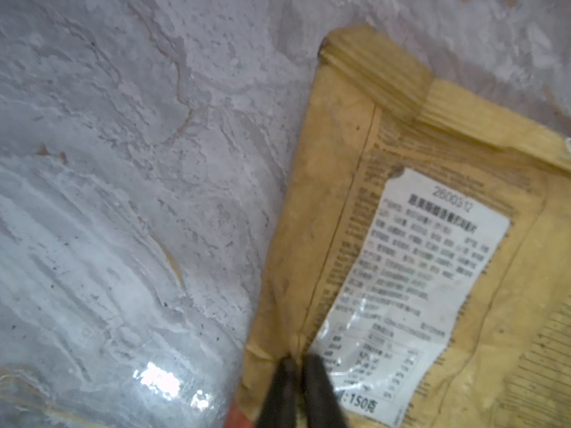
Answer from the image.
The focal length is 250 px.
Q: I'd like the distance from the camera to the spot at (168, 244). [cm]
A: 10.7 centimetres
Q: Could you estimate how far the spot at (373, 28) is from the camera in cm?
A: 9.4 centimetres
Q: What is the depth value of the spot at (75, 394) in cm?
A: 11.1 centimetres
